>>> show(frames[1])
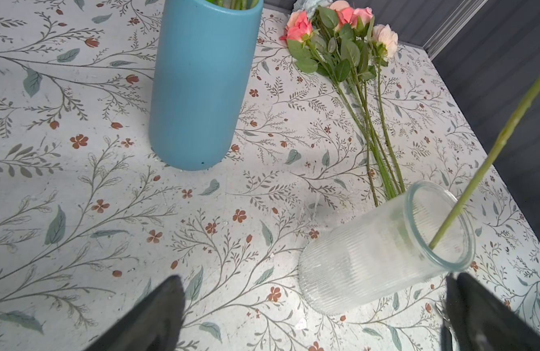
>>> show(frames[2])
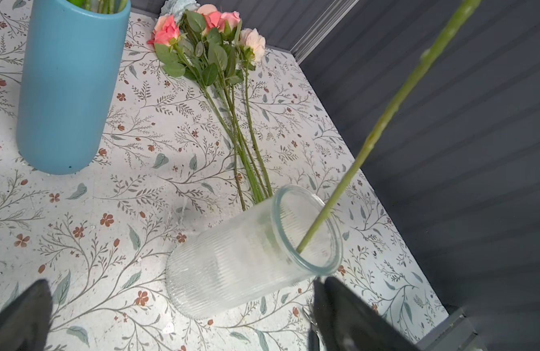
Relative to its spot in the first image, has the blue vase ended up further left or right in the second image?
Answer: left
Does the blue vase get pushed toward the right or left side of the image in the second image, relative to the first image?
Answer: left
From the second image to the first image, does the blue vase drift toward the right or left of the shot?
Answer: right
